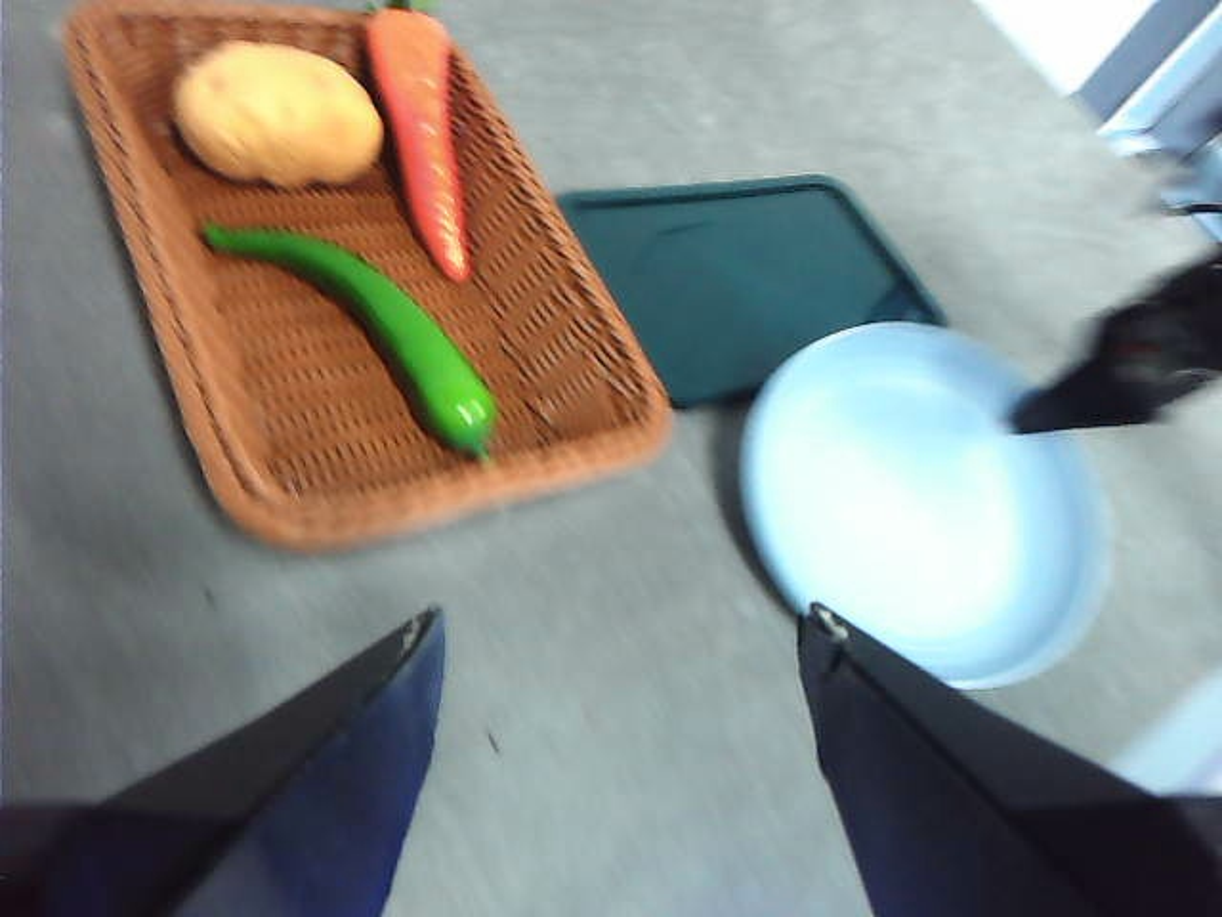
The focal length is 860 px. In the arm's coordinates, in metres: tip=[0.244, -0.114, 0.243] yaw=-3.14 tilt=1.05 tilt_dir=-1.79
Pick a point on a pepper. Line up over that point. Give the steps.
Pepper: pixel (455, 402)
Going straight down, the gripper lands at: (397, 915)
Gap right in the picture ~ -0.013 m (measured in the arm's xy plane; from this camera angle, the point appears right of the landing spot)
Gap up in the picture ~ 0.192 m
Picture right, in the arm's axes = (cos(yaw), sin(yaw)) = (cos(-3.14), sin(-3.14)) = (-1.000, -0.002)
Picture up, in the arm's axes = (-sin(yaw), cos(yaw)) = (0.002, -1.000)
Move = gap right * picture right + gap up * picture up = -0.013 * (-1.000, -0.002) + 0.192 * (0.002, -1.000) = (0.013, -0.192) m
New position = tip + move = (0.244, -0.114) + (0.013, -0.192) = (0.257, -0.306) m
Length of the move = sqrt(0.013**2 + (-0.192)**2) = 0.192 m
Lined up already (within 0.02 m)? 0.192 >= 0.02, so no
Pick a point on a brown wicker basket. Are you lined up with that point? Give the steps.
Brown wicker basket: pixel (316, 453)
Going straight down, the gripper lands at: (397, 915)
Gap right in the picture ~ -0.065 m
Gap up in the picture ~ 0.171 m
Picture right, in the arm's axes = (cos(yaw), sin(yaw)) = (cos(-3.14), sin(-3.14)) = (-1.000, -0.002)
Picture up, in the arm's axes = (-sin(yaw), cos(yaw)) = (0.002, -1.000)
Move = gap right * picture right + gap up * picture up = -0.065 * (-1.000, -0.002) + 0.171 * (0.002, -1.000) = (0.065, -0.171) m
New position = tip + move = (0.244, -0.114) + (0.065, -0.171) = (0.309, -0.285) m
Length of the move = sqrt(0.065**2 + (-0.171)**2) = 0.183 m
Lined up (within 0.02 m)? 0.183 >= 0.02, so no
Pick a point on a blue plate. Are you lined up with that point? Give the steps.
Blue plate: pixel (951, 533)
Going straight down, the gripper lands at: (397, 915)
Gap right in the picture ~ 0.290 m
Gap up in the picture ~ 0.220 m
Picture right, in the arm's axes = (cos(yaw), sin(yaw)) = (cos(-3.14), sin(-3.14)) = (-1.000, -0.002)
Picture up, in the arm's axes = (-sin(yaw), cos(yaw)) = (0.002, -1.000)
Move = gap right * picture right + gap up * picture up = 0.290 * (-1.000, -0.002) + 0.220 * (0.002, -1.000) = (-0.290, -0.221) m
New position = tip + move = (0.244, -0.114) + (-0.290, -0.221) = (-0.046, -0.335) m
Length of the move = sqrt((-0.290)**2 + (-0.221)**2) = 0.365 m
Lined up (within 0.02 m)? 0.365 >= 0.02, so no
